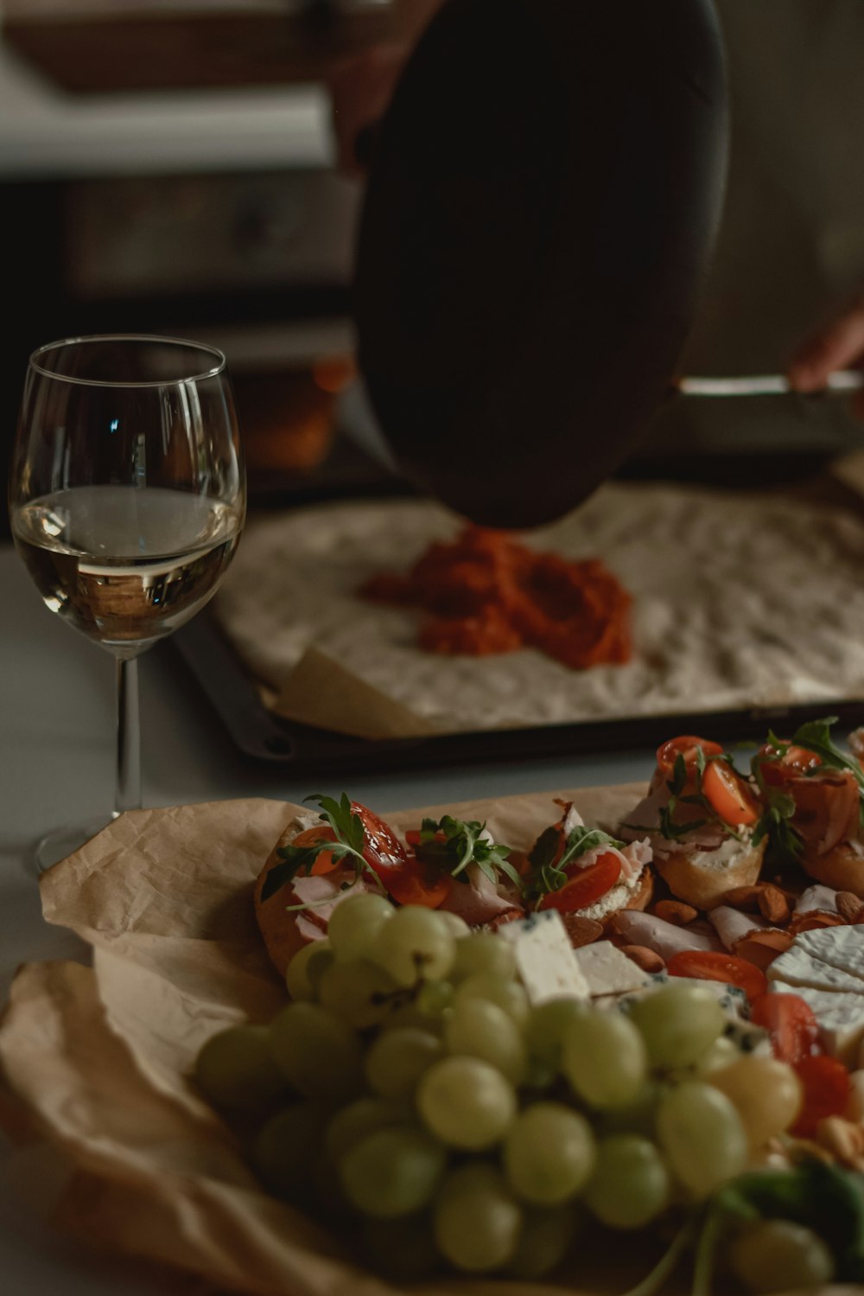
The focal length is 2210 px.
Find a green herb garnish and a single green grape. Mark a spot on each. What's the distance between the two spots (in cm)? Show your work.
Green herb garnish: at (462, 849), depth ≈ 65.9 cm
Single green grape: at (701, 1137), depth ≈ 53.1 cm
Offset in the image plane ≈ 8.0 cm
Depth offset = 65.9 - 53.1 = 12.8 cm
Total distance = √(offset in the image plane² + depth offset²) = √(8.0² + 12.8²) = 15.1 cm
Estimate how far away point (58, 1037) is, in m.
0.584
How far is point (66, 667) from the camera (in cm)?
87.3
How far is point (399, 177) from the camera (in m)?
0.908
